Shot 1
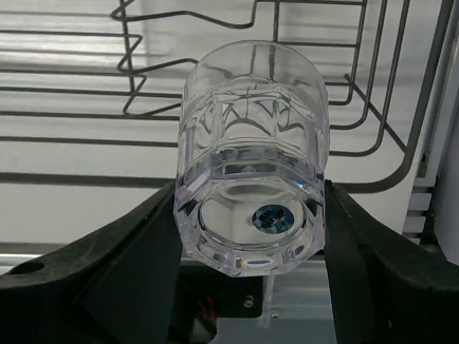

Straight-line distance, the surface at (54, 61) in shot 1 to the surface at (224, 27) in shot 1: 14.2 centimeters.
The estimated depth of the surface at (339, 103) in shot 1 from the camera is 32.7 centimeters.
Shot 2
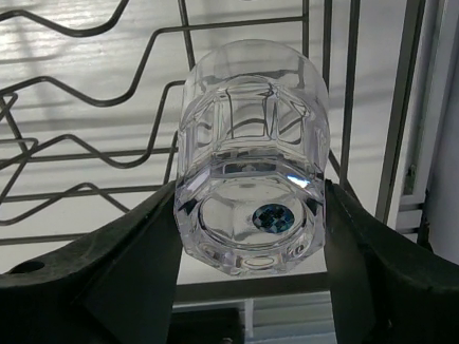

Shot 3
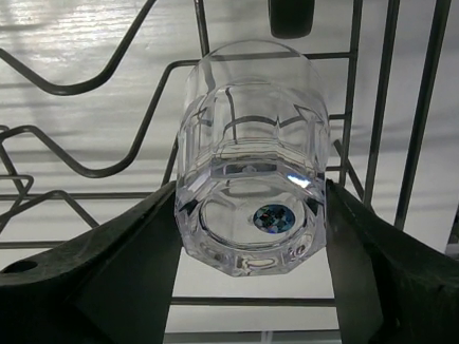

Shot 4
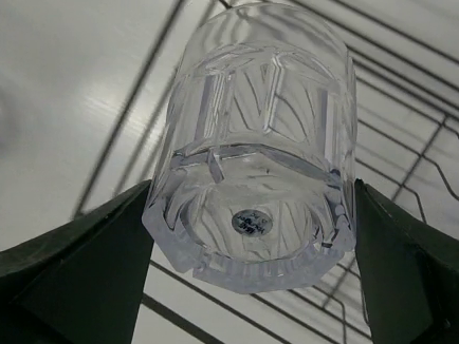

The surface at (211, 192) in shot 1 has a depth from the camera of 12.0 centimeters.
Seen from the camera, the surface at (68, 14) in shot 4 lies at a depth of 40.7 centimeters.
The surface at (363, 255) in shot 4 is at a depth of 13.0 centimeters.
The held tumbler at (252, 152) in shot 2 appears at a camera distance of 12.4 centimeters.
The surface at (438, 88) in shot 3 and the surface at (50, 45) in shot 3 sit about 18.8 centimeters from each other.
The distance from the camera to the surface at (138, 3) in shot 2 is 22.1 centimeters.
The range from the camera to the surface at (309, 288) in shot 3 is 30.6 centimeters.
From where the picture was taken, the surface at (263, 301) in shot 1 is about 47.6 centimeters away.
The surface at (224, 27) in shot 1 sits 30.7 centimeters from the camera.
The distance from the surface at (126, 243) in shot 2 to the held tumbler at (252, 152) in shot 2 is 4.7 centimeters.
